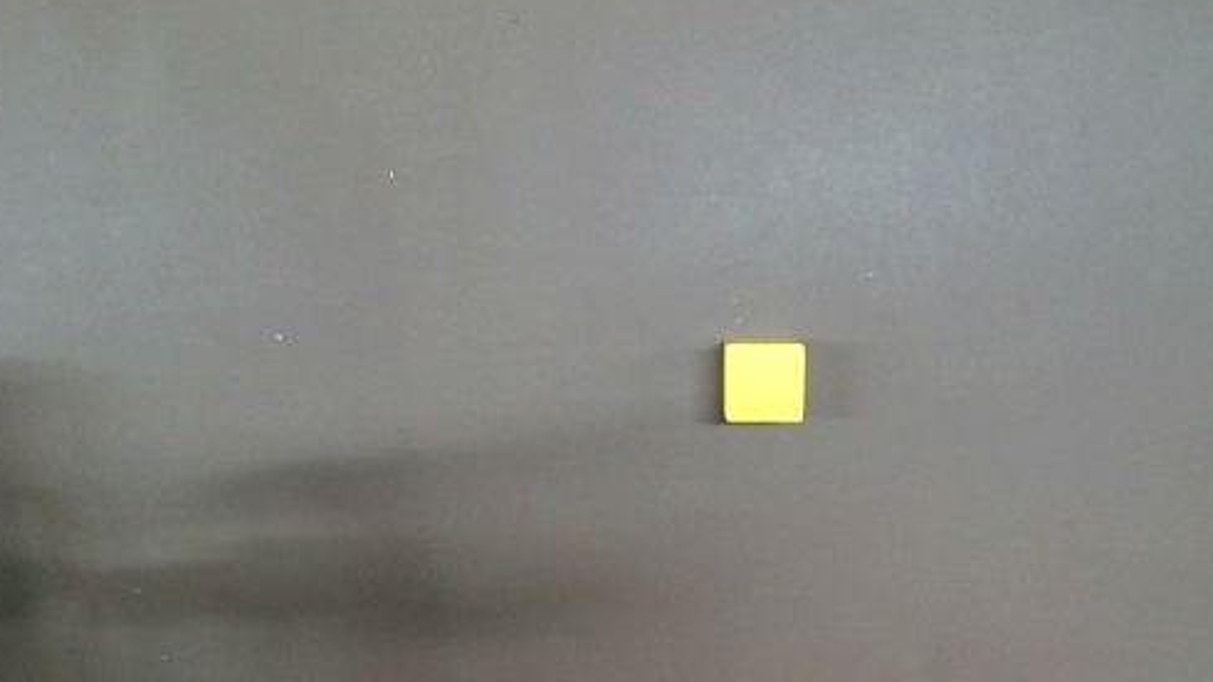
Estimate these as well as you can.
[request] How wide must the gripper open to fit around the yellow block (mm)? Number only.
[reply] 51
